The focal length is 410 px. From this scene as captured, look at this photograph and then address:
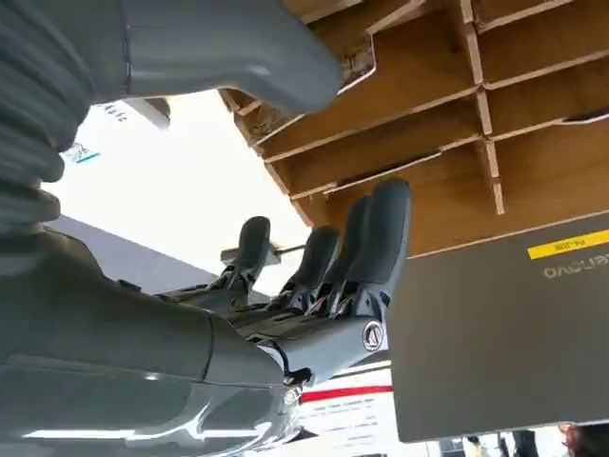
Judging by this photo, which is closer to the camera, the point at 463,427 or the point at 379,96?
the point at 379,96

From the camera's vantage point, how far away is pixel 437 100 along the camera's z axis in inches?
7.12

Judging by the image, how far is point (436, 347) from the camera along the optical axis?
0.360 m

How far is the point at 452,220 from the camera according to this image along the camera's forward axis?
233mm

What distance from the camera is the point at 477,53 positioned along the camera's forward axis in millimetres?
162

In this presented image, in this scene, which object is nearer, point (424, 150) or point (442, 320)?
point (424, 150)

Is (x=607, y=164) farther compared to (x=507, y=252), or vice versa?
(x=507, y=252)

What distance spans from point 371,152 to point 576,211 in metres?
0.116

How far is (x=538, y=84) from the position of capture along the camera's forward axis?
0.188m

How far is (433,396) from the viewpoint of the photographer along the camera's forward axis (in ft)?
1.103

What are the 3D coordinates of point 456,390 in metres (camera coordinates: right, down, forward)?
(0.126, 0.135, 0.330)

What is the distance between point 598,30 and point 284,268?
0.535 m

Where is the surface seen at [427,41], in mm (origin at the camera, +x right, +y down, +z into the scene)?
(62, -94, 201)

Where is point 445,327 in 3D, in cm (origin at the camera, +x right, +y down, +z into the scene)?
(13.0, 9.1, 36.6)

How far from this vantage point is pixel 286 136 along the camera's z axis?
0.664 feet

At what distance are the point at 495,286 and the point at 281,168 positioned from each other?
0.257 metres

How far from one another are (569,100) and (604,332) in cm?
22.1

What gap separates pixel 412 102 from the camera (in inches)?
7.30

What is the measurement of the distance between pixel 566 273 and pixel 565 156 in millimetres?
168

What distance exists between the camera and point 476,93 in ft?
0.578

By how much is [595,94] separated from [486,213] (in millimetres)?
79
